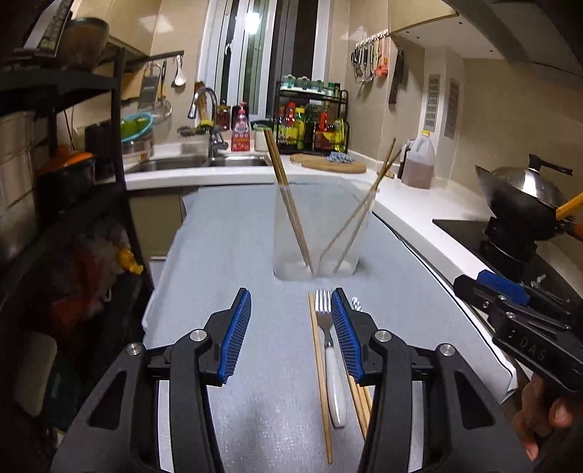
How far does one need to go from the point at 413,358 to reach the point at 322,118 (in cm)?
123.2

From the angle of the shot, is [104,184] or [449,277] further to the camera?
[104,184]

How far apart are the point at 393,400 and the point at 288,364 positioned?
0.679 feet

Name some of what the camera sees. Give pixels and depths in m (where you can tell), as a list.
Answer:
- grey mat [233,255]: 0.402 m
- black shelf rack [119,133]: 0.529 m
- bottle rack [310,120]: 1.131 m
- white handle [330,349]: 0.235 m
- cutting board [328,164]: 0.911 m
- clear two-compartment holder [319,233]

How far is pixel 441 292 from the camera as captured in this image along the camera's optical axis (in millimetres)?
336

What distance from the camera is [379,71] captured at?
735 millimetres

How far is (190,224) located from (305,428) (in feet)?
1.561

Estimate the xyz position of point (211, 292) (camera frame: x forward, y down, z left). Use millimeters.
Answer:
(313, 84, 120)

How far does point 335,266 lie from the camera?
14.37 inches

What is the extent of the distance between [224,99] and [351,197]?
1252 millimetres

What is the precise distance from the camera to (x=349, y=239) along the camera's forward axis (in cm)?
34.8

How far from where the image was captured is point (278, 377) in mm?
208

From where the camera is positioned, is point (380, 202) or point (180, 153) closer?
point (380, 202)

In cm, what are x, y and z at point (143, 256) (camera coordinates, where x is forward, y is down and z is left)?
(78.3, 8.5, 62.2)

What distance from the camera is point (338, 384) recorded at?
19.5cm

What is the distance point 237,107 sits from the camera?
1.082 m

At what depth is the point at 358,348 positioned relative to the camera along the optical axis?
0.073m
